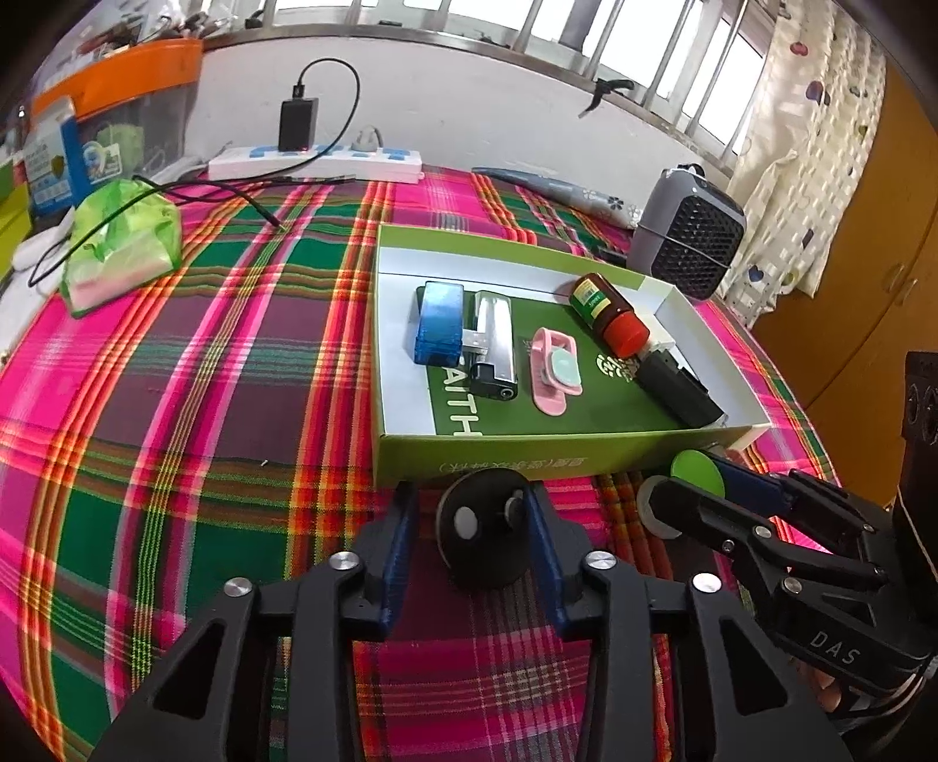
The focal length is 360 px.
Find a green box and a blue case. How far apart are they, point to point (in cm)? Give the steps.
Green box: pixel (527, 458), depth ≈ 12.7 cm
Blue case: pixel (438, 323), depth ≈ 16.9 cm
Difference in the image plane ≈ 6.7 cm
Depth difference = 16.9 − 12.7 = 4.2 cm
Distance = √(difference in the image plane² + depth difference²) = √(6.7² + 4.2²) = 7.9 cm
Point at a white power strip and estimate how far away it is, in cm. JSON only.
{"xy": [316, 164], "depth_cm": 30.6}
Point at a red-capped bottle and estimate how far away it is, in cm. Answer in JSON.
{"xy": [609, 313], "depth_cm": 20.8}
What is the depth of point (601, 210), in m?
0.43
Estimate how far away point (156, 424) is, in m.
0.11
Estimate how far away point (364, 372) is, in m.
0.16
